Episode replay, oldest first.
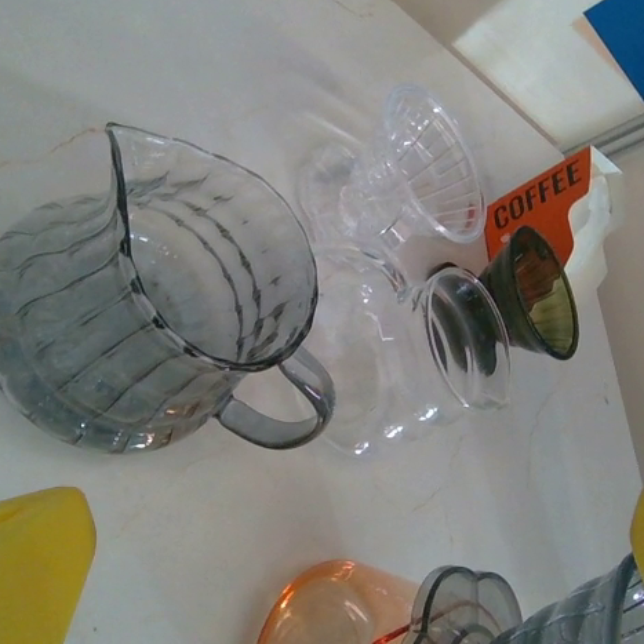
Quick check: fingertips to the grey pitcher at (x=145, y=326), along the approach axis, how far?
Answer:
About 0.072 m, forward only.
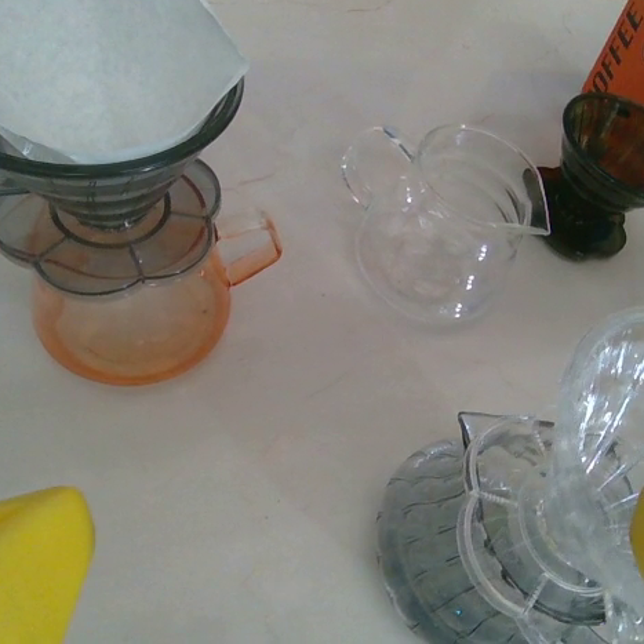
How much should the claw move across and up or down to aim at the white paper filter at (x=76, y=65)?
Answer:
Shift 0.092 m to the left and 0.069 m up.
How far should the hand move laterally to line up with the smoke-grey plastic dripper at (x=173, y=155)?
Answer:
Probably 0.060 m to the left.
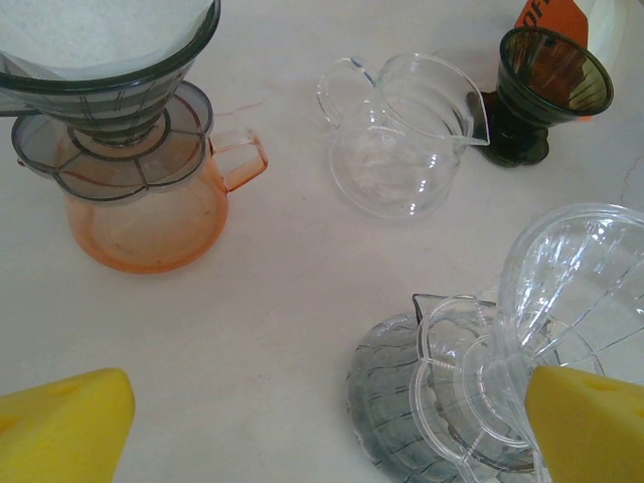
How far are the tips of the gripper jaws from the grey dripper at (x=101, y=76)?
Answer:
approx 0.124 m
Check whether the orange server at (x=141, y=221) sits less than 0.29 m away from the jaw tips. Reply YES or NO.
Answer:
YES
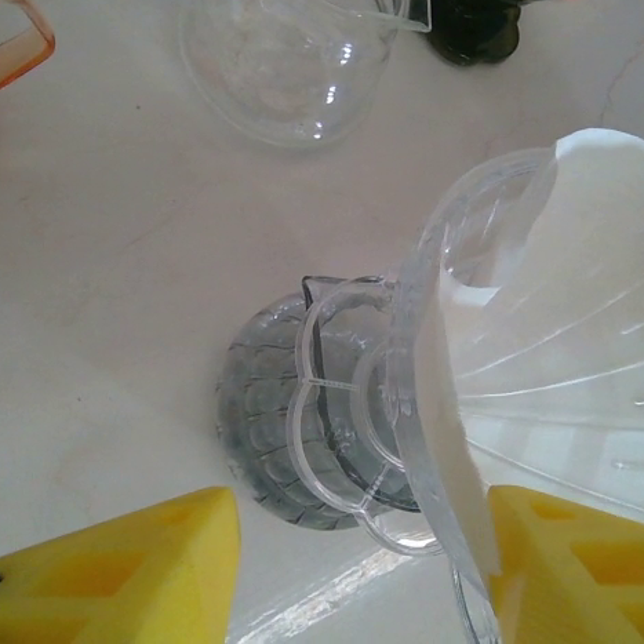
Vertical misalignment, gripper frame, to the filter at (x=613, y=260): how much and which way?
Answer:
Moving 0.023 m up aligns it.
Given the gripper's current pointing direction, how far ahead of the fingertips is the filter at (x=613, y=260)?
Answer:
Still 0.064 m.
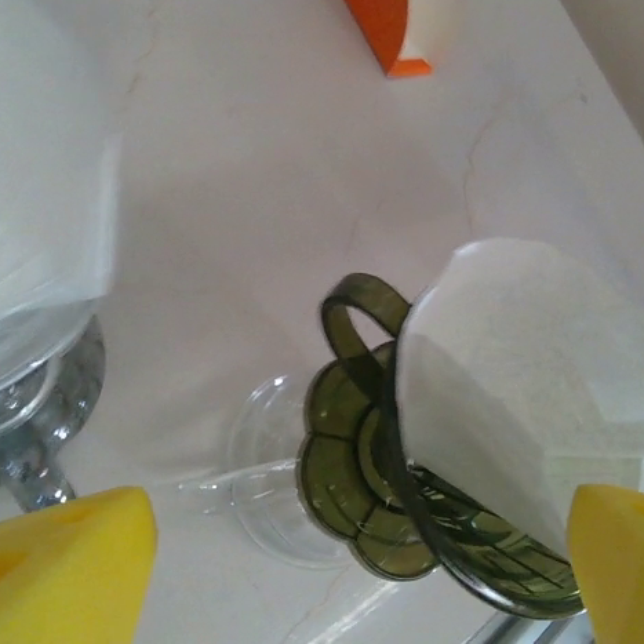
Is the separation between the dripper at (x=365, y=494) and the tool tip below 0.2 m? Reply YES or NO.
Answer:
YES
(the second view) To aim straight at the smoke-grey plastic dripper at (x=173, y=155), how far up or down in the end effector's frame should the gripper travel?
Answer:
Roughly 0.042 m up.
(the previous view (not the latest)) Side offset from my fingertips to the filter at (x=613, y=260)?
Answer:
0.066 m to the right, roughly.
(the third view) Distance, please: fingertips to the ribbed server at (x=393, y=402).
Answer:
roughly 0.135 m
